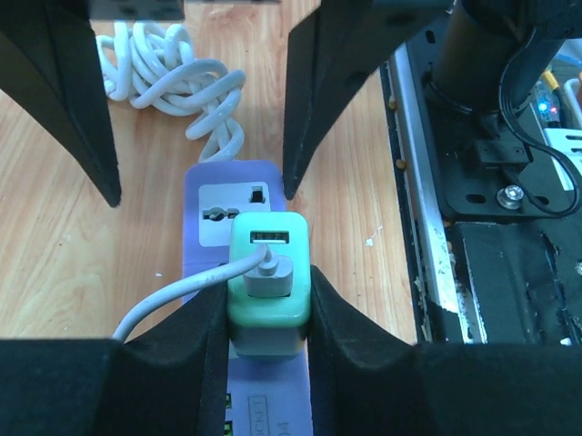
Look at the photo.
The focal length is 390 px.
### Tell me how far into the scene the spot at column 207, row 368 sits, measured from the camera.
0.07 meters

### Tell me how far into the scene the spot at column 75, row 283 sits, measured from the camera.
0.20 meters

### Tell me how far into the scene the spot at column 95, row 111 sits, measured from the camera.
0.15 meters

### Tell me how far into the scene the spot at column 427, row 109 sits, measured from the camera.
0.26 meters

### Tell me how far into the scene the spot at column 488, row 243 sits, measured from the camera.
0.22 meters

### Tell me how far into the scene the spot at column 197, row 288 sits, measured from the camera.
0.10 meters

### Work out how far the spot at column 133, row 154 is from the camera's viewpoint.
0.24 meters

